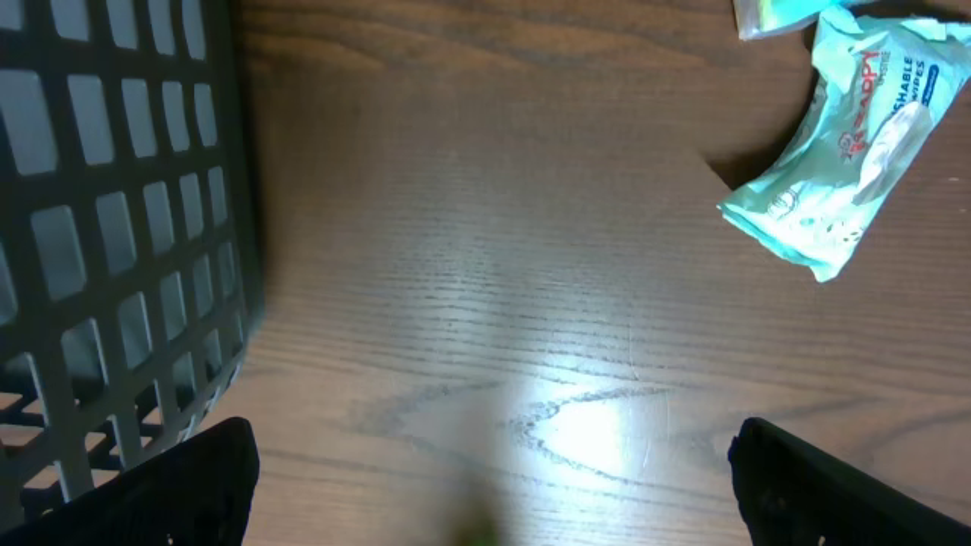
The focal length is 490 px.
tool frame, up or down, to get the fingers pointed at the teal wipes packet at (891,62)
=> Up
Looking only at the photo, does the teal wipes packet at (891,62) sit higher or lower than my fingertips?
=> Higher
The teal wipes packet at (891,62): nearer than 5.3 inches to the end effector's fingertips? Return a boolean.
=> False
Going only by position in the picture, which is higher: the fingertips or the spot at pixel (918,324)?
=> The spot at pixel (918,324)
